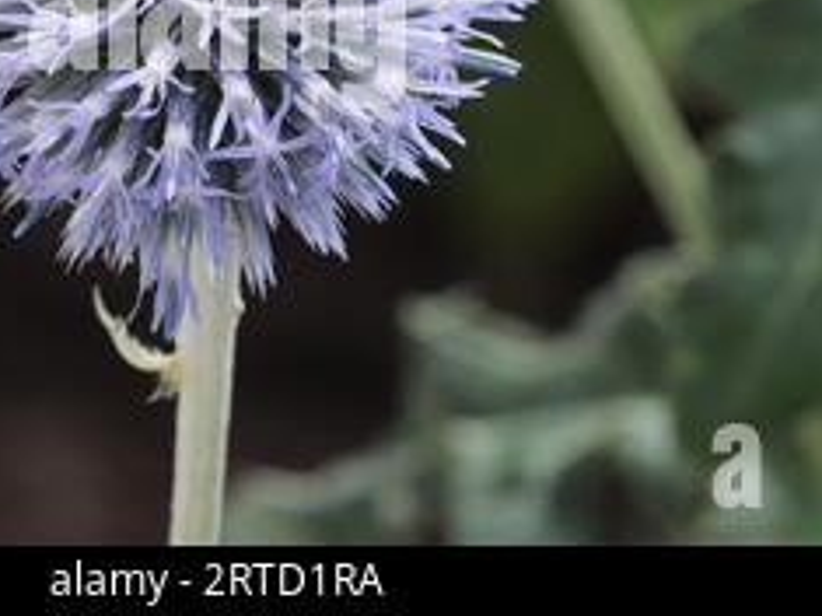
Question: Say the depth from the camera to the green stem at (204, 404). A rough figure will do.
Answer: Depth: 11 in.

